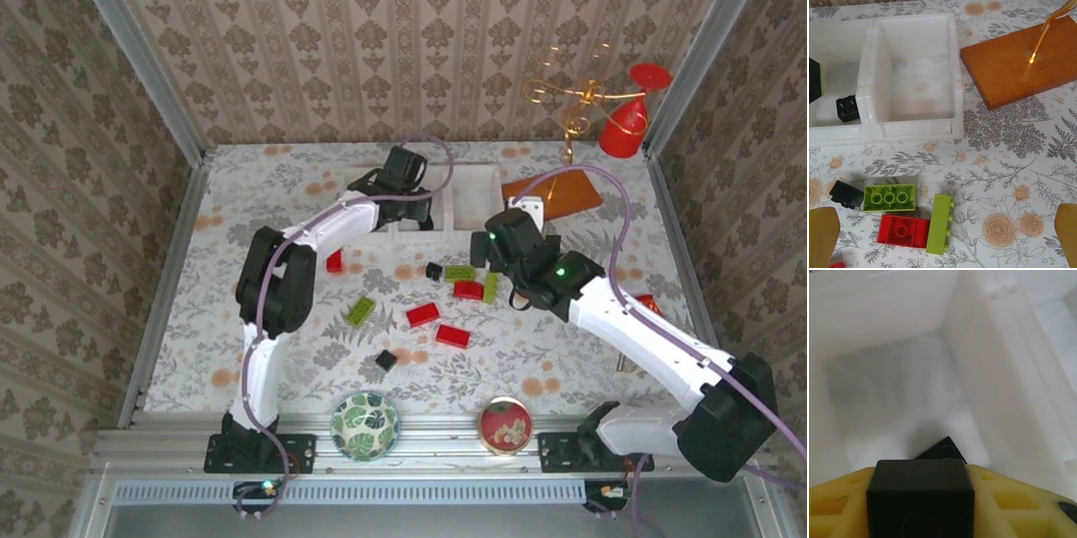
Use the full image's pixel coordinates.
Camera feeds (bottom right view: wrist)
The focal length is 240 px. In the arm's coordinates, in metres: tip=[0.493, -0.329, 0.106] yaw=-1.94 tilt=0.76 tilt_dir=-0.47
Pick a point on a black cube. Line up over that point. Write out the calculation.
Black cube: pixel (920, 498)
Spot straight below the gripper: (920, 478)
Gap right in the image ≈ -0.003 m
Gap up in the image ≈ -0.004 m
Image right, in the arm's axes = (cos(yaw), sin(yaw)) = (cos(-1.94), sin(-1.94)) = (-0.361, -0.933)
Image up, in the arm's axes = (-sin(yaw), cos(yaw)) = (0.933, -0.361)
Move = gap right × image right + gap up × image up = -0.003 × (-0.361, -0.933) + (-0.004) × (0.933, -0.361) = (-0.003, 0.004) m
Goal = tip + move = (0.493, -0.329) + (-0.003, 0.004) = (0.490, -0.325) m
Length of the move = √((-0.003)² + 0.004²) = 0.005 m
Lined up to begin with (within 0.02 m)? 0.005 < 0.02, so yes
